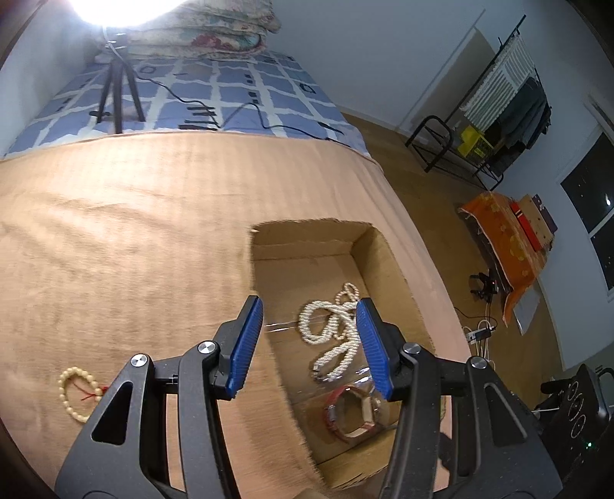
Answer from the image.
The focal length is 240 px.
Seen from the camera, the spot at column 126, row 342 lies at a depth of 165 mm.
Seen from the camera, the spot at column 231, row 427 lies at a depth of 163 mm.
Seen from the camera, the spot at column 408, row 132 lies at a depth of 1897 mm.
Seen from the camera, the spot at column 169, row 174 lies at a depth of 290 mm.
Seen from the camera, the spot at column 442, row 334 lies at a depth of 330 mm.
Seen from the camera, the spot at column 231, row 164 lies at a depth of 347 mm.
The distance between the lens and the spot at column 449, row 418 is 241 mm.
